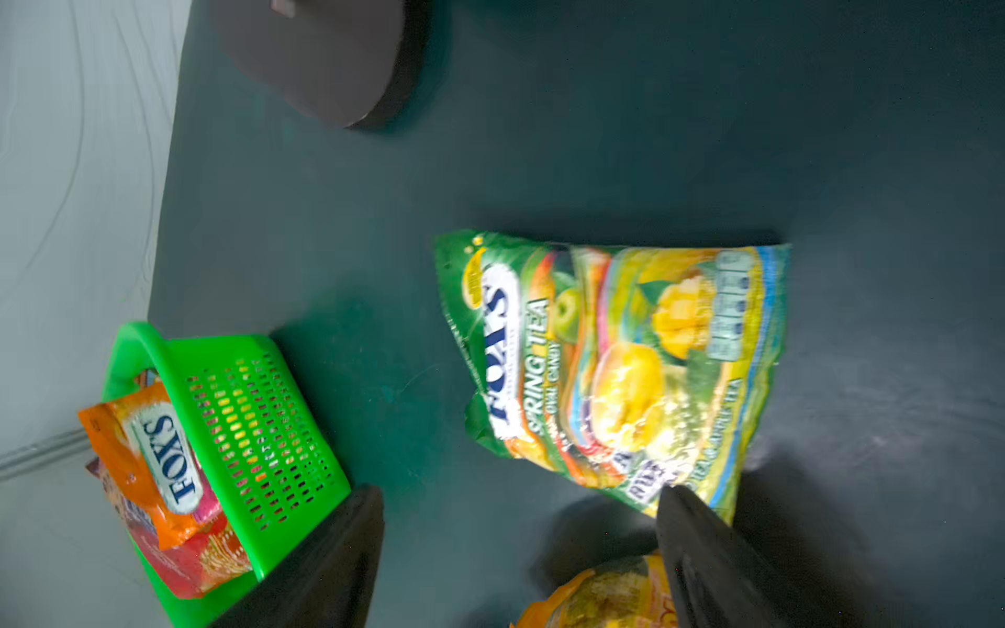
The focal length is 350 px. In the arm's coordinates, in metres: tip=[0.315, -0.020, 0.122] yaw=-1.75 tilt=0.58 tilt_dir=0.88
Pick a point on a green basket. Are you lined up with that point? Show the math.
Green basket: at (263, 452)
Going straight down, the gripper lands at: (603, 395)
Gap right in the picture ≈ -0.277 m
Gap up in the picture ≈ -0.102 m
Picture right, in the arm's axes = (cos(yaw), sin(yaw)) = (cos(-1.75), sin(-1.75)) = (-0.178, -0.984)
Picture up, in the arm's axes = (-sin(yaw), cos(yaw)) = (0.984, -0.178)
Move = gap right × picture right + gap up × picture up = -0.277 × (-0.178, -0.984) + (-0.102) × (0.984, -0.178) = (-0.051, 0.291) m
Target = tip + move = (0.315, -0.020) + (-0.051, 0.291) = (0.264, 0.271) m
Distance to move = √((-0.051)² + 0.291²) = 0.295 m
Lined up (within 0.02 m)? 0.295 ≥ 0.02, so no
